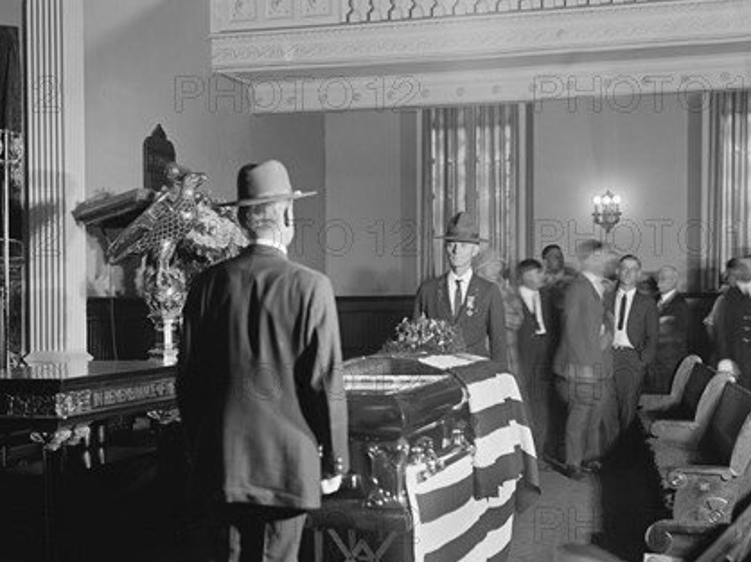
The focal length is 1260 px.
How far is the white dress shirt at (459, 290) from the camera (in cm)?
719.5
